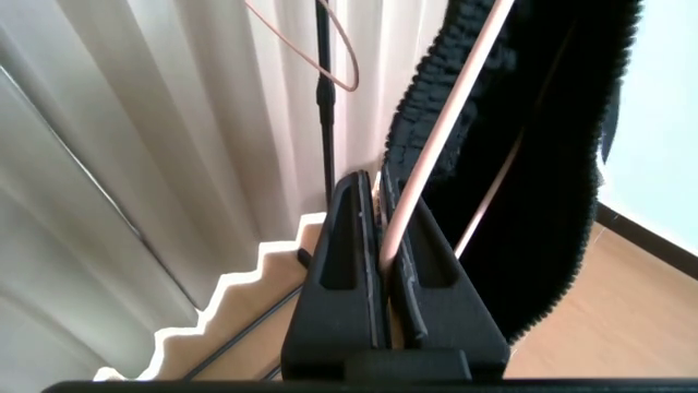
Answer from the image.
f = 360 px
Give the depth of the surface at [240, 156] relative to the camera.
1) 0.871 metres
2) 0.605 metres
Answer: 1)
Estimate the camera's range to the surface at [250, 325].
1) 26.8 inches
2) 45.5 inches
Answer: 2)
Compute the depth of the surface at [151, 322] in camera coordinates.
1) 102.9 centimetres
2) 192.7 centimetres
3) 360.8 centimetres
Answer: 1)
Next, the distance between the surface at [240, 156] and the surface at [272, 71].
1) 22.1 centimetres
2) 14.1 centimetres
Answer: 1)
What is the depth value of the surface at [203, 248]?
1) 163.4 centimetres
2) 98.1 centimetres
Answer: 2)
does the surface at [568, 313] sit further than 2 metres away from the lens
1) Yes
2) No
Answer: 2)
